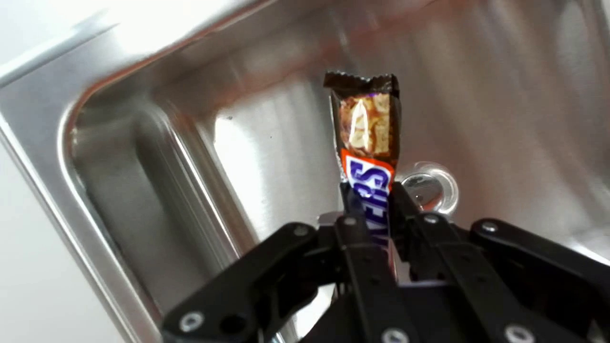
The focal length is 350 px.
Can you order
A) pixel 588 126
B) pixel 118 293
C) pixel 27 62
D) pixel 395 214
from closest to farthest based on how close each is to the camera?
pixel 395 214 → pixel 27 62 → pixel 118 293 → pixel 588 126

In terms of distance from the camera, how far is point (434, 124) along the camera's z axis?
0.307m

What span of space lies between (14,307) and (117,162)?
27.0 centimetres

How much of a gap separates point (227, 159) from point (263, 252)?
23.1 centimetres

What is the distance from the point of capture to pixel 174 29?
0.196 m

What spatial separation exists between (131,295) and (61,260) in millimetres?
154

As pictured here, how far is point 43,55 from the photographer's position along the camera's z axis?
204 millimetres

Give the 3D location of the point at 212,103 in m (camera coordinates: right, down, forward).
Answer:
(-0.087, -0.058, 0.317)

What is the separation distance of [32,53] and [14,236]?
0.239 meters

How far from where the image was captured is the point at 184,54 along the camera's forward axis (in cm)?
24.5

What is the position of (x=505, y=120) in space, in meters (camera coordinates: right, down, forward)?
(0.169, -0.041, 0.298)

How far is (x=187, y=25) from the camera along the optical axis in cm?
19.4

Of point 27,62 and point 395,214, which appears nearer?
point 395,214

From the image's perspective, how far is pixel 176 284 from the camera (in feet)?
0.931

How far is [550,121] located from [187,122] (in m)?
0.314

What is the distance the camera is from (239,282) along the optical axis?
0.310 feet

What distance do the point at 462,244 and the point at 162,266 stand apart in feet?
0.798

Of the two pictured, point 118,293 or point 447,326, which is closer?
point 447,326

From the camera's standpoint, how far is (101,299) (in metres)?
0.243

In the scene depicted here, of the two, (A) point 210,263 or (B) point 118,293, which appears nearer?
(B) point 118,293

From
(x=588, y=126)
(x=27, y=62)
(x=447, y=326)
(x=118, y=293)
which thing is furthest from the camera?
(x=588, y=126)

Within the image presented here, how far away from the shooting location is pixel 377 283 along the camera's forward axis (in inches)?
3.43

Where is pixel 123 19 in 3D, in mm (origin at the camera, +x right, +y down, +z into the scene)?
(-104, -83, 196)
